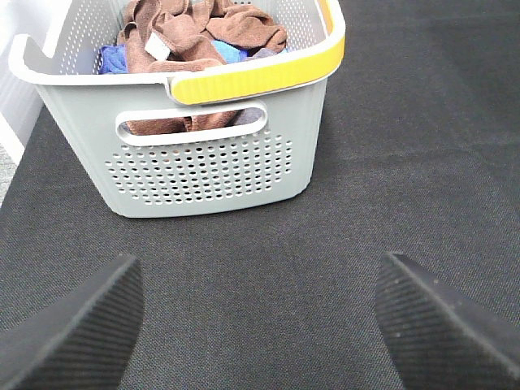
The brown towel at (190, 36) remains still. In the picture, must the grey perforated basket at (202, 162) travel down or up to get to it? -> Up.
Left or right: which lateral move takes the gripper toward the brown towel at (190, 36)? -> Left.
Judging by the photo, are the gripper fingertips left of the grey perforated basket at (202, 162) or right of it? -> Right.
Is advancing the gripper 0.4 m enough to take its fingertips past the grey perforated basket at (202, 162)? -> Yes.
